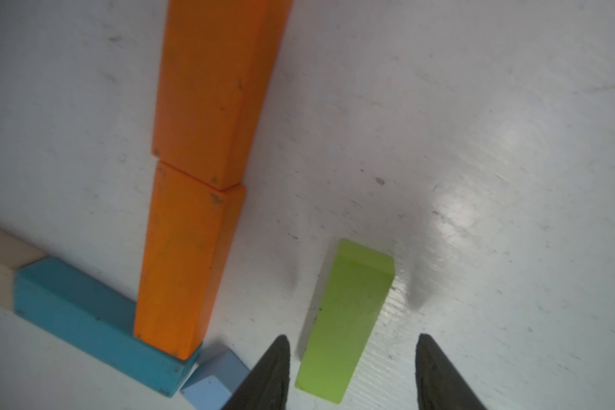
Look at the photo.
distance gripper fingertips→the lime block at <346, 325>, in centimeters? The lime block at <346, 325> is 0.6 centimeters away.
